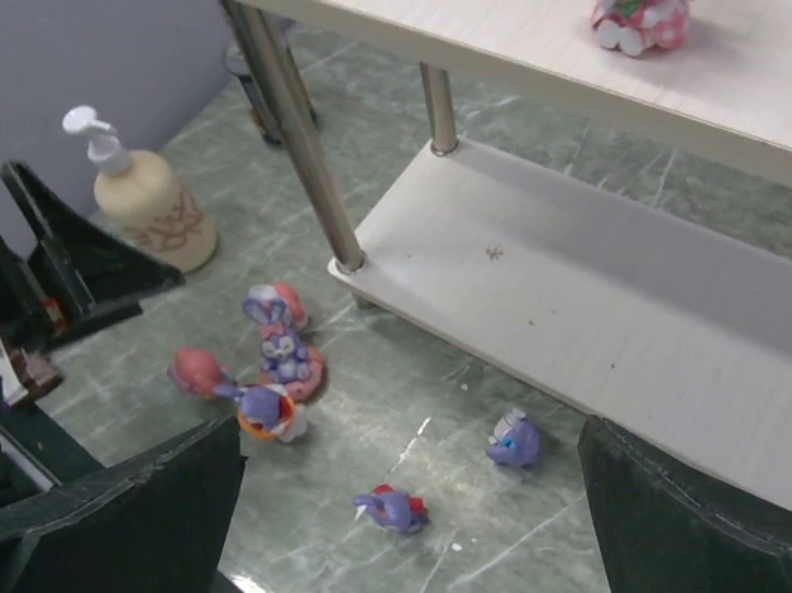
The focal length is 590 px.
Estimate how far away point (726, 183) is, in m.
0.604
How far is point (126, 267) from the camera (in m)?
0.397
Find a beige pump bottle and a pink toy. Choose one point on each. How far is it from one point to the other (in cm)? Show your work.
Beige pump bottle: at (140, 194), depth ~ 55.3 cm
Pink toy: at (631, 26), depth ~ 20.9 cm
Offset in the image plane ~ 34.7 cm
Depth offset = 55.3 - 20.9 = 34.4 cm
Distance = sqrt(offset in the image plane**2 + depth offset**2) = sqrt(34.7**2 + 34.4**2) = 48.9 cm
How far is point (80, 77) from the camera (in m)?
0.662
